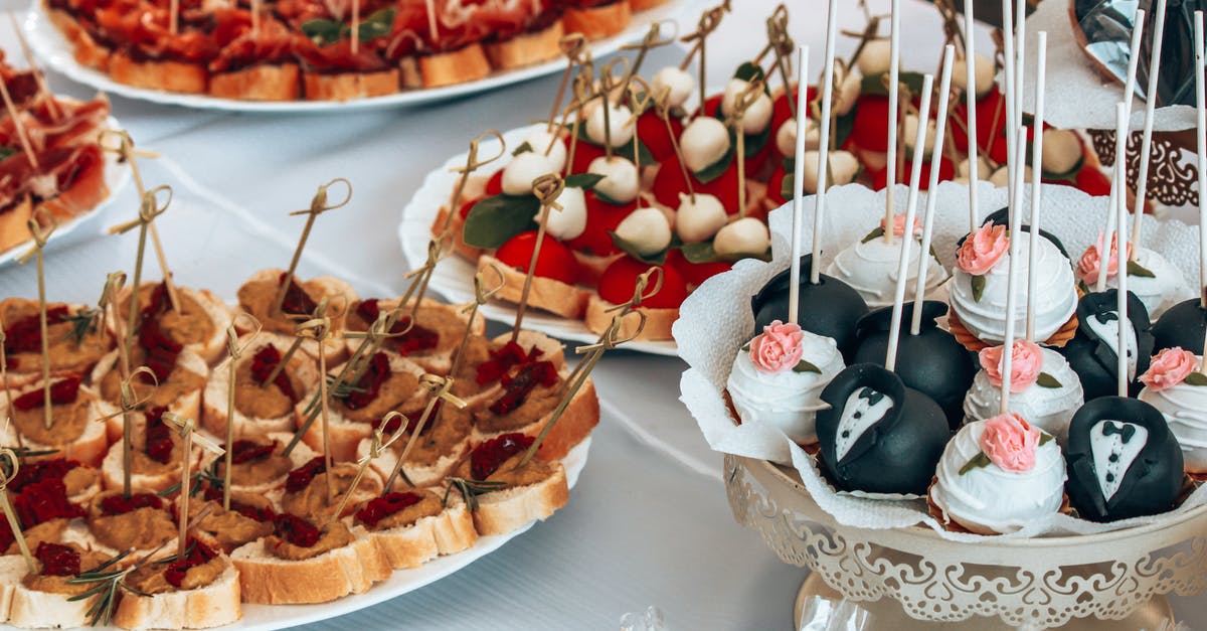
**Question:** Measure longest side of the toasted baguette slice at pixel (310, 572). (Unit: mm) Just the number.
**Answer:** 54

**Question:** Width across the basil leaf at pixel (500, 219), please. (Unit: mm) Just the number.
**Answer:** 22

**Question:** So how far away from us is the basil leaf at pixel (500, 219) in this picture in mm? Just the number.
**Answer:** 932

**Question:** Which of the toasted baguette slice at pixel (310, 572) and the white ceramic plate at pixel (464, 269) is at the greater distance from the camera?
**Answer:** white ceramic plate

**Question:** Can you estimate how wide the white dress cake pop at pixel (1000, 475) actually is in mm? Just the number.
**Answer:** 42

